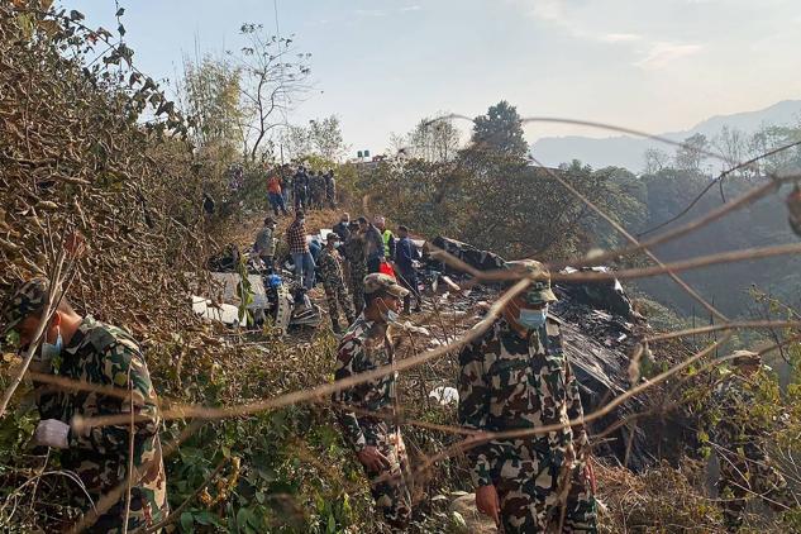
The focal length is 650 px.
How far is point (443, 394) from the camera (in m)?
4.646
